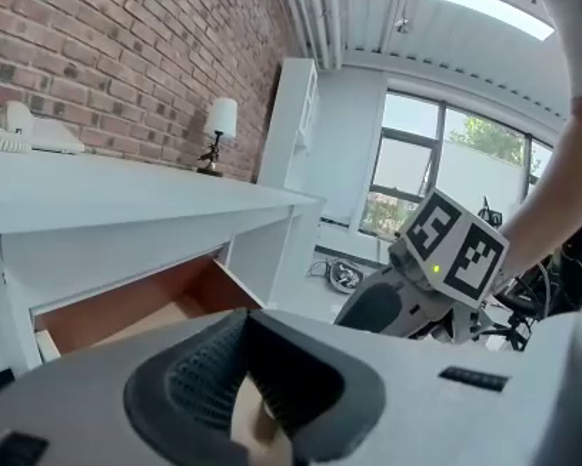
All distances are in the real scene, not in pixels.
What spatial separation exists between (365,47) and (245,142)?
2.54 metres

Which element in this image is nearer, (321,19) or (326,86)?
(321,19)

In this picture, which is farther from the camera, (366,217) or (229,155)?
(366,217)

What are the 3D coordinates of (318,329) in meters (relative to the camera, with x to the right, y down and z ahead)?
(0.013, 0.043, 0.096)

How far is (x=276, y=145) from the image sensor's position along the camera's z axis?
169.0 centimetres

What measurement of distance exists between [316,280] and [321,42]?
2578 mm

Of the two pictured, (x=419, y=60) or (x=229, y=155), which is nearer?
(x=229, y=155)

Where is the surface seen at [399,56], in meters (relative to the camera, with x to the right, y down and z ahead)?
(1.655, -2.371, 2.407)

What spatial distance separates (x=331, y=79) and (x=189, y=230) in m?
3.29

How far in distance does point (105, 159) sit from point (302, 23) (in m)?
2.46

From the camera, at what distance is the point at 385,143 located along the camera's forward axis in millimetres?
2987

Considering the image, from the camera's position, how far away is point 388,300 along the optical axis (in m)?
0.24

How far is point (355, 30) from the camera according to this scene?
2.08m

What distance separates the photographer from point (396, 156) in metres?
3.01

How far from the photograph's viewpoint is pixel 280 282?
4.389 ft

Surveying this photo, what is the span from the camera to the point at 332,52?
218.5cm

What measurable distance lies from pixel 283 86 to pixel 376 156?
1.94 m

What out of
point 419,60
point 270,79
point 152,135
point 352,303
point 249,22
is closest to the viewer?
point 352,303

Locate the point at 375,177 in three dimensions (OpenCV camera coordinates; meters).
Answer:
(1.241, -0.771, 3.085)

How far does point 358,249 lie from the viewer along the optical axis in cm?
300.2

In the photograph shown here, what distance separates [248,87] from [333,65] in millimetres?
1970

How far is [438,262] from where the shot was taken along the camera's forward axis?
16.4cm

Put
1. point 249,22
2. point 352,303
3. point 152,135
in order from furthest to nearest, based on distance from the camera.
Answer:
1. point 249,22
2. point 152,135
3. point 352,303
